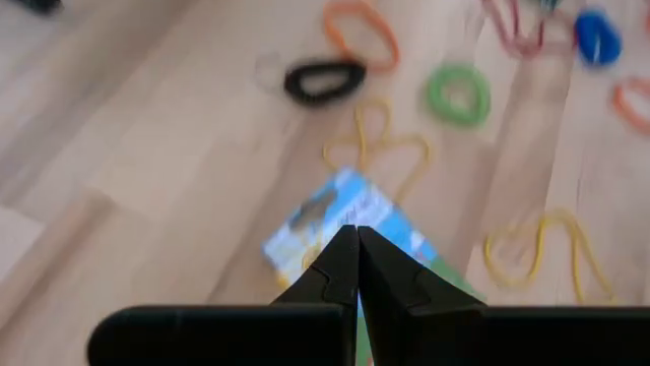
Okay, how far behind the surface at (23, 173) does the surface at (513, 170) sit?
Approx. 70 millimeters
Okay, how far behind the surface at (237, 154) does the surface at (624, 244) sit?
Approx. 44 millimeters
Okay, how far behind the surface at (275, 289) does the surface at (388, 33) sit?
Approx. 71 millimeters
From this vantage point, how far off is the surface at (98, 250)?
Approx. 174 millimeters
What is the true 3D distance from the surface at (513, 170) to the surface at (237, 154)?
Approx. 201 millimeters
